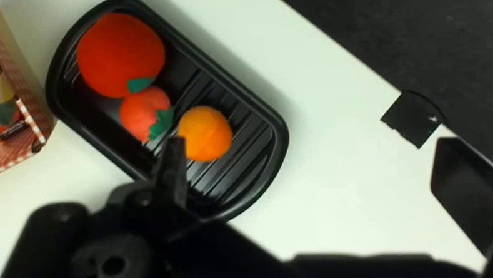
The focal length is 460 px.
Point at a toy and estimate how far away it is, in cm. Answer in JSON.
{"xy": [121, 47], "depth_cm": 41.8}
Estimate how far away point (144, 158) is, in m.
0.493
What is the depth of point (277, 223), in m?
0.498
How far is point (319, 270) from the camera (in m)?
0.090
